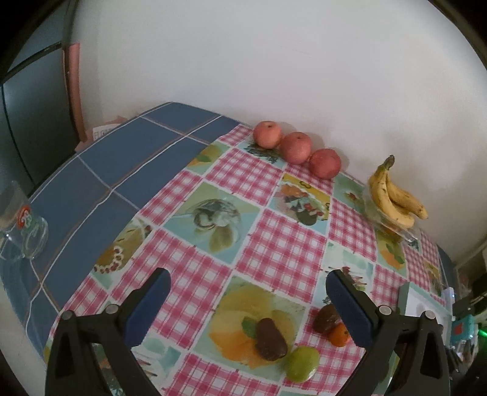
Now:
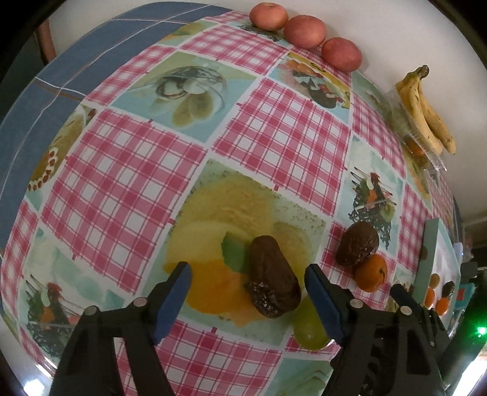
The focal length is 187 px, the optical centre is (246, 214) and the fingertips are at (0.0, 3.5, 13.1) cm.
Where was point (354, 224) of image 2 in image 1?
[325, 306]
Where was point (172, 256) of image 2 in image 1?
[213, 328]
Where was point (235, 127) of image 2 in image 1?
[248, 252]
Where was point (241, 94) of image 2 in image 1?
[250, 226]
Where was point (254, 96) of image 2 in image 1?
[259, 227]
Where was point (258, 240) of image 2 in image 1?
[262, 321]
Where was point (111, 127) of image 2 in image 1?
[167, 245]
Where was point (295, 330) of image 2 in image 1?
[286, 369]
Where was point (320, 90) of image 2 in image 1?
[304, 211]
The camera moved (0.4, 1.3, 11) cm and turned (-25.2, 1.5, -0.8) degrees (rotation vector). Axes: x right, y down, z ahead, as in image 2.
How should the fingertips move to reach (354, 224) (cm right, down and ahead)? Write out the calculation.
Same point in image 1: (325, 306)
Lens distortion: noticeable, but triangulation still works here
With the camera's turn undone = (325, 306) rotated by (25.2, -1.5, 0.8) degrees = (311, 218)
Parallax in x = 311 − 354 = -43 px
Pixels from centre = 311 − 246 = 65 px
Depth = (focal length × move right − pixels from centre × move ahead) ÷ parallax = (187 × 0.4 − 65 × 11) ÷ (-43) = (74.8 − 715) ÷ (-43) = -640.2 ÷ (-43) = 14.9 cm
Right of the camera ≈ 9.7 cm
Down from the camera ≈ 0.9 cm
Offset = (right, down, depth) − fingertips = (9.7, 0.9, 14.9) − (0.0, 3.5, 13.1) = (9.7, -2.6, 1.8) cm
If I closed now, would that point be between the fingertips? no
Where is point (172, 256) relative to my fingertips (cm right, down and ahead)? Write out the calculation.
Same point in image 1: (213, 328)
Lens distortion: noticeable, but triangulation still works here
With the camera's turn undone = (213, 328) rotated by (25.2, -1.5, 0.8) degrees = (212, 234)
Parallax in x = 212 − 172 = 40 px
Pixels from centre = 212 − 246 = -34 px
Depth = (focal length × move right − pixels from centre × move ahead) ÷ parallax = (187 × 0.4 − (-34) × 11) ÷ 40 = (74.8 − (-374)) ÷ 40 = 448.8 ÷ 40 = 11.2 cm
Right of the camera ≈ -4.8 cm
Down from the camera ≈ 2.7 cm
Offset = (right, down, depth) − fingertips = (-4.8, 2.7, 11.2) − (0.0, 3.5, 13.1) = (-4.8, -0.8, -1.9) cm
If I closed now, would that point be between the fingertips? maybe
